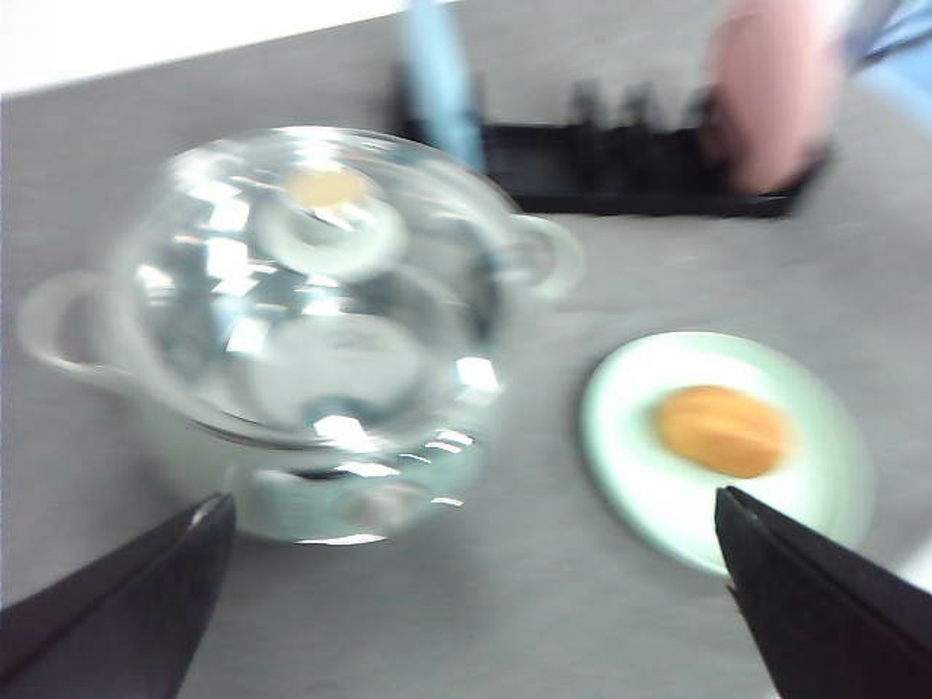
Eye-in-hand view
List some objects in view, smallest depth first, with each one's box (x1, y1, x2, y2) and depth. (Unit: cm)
orange bread roll: [655, 386, 792, 478], 46.8 cm
silver cooking pot: [19, 127, 582, 543], 48.1 cm
light green plate: [581, 332, 875, 575], 51.0 cm

